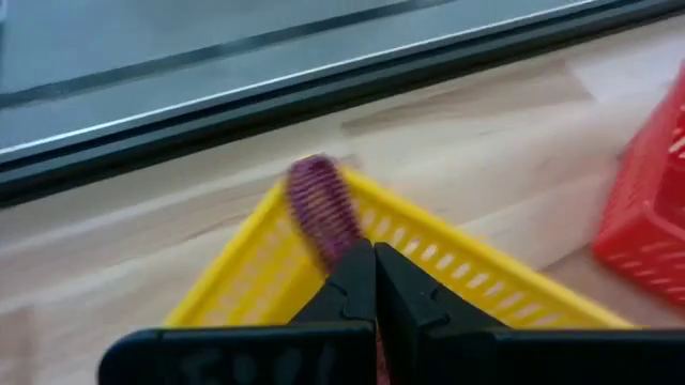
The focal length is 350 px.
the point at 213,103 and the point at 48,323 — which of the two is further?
the point at 213,103

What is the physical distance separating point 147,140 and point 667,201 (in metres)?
0.309

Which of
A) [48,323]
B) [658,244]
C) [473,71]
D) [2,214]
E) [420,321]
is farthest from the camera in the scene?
[473,71]

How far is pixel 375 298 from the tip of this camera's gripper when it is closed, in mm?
40

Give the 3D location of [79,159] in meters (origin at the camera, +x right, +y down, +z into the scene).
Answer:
(-0.154, -0.021, 0.199)

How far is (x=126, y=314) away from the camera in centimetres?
17.3

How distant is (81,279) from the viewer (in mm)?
181

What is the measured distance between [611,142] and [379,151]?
153 millimetres

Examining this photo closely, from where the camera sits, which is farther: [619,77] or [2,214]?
[619,77]

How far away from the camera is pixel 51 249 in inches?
7.39

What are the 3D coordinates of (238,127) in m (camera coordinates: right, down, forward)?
(-0.068, -0.043, 0.219)

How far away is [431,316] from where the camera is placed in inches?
2.43

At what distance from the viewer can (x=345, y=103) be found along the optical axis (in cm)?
23.3

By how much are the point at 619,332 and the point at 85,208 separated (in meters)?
0.244

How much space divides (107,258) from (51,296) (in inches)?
1.19

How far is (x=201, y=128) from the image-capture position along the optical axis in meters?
0.209

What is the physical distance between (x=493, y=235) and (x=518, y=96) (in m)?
0.110

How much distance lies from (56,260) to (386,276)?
7.75 inches

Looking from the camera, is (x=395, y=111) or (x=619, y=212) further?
(x=395, y=111)

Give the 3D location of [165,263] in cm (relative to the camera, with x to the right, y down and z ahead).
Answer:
(-9.7, 3.7, 18.5)

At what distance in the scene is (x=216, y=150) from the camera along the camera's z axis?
21.9 cm

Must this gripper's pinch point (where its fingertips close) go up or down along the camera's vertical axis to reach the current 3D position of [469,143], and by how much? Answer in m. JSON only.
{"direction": "up", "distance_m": 0.052}

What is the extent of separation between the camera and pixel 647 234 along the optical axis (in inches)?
5.74

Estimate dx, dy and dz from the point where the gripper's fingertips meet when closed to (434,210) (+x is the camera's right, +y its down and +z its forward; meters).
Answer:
(0.041, -0.011, 0.092)

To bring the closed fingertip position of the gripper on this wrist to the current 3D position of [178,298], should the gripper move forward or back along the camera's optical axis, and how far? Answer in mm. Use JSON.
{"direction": "forward", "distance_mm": 67}

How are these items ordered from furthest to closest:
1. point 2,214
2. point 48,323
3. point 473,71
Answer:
point 473,71
point 2,214
point 48,323

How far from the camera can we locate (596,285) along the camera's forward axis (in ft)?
0.596
